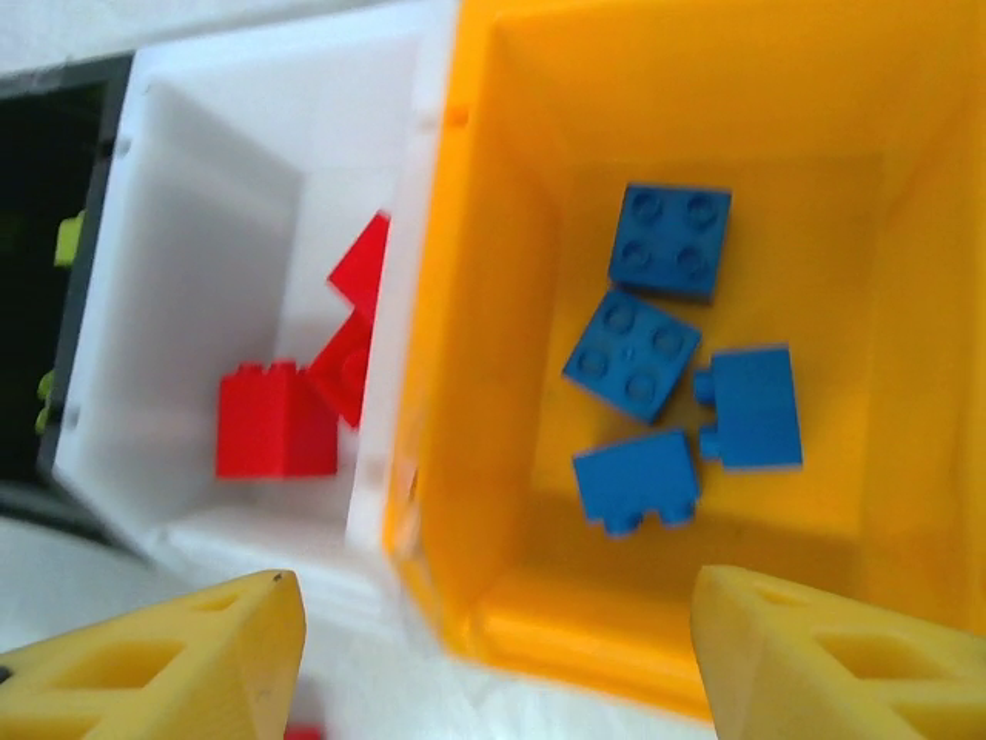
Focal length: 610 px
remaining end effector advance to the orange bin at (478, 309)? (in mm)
78
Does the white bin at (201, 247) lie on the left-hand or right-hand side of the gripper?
left
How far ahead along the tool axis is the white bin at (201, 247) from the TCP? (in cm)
14.8
